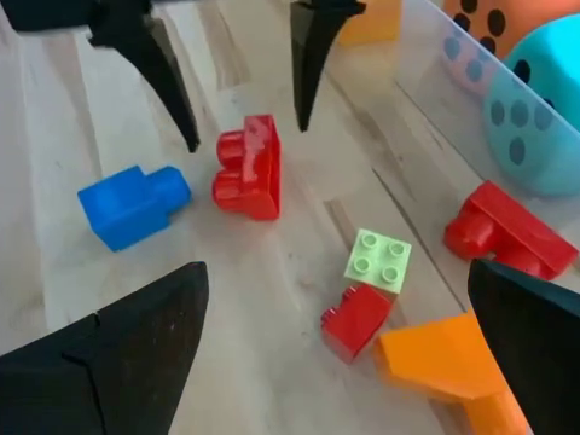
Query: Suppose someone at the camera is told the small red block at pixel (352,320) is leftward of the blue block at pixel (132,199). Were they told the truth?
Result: no
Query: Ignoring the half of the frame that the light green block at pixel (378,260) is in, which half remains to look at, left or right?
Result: left
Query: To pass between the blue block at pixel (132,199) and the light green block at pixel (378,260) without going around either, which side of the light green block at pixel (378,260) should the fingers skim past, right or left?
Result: left
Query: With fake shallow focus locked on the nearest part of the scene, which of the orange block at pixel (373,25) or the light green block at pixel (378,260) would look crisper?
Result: the light green block
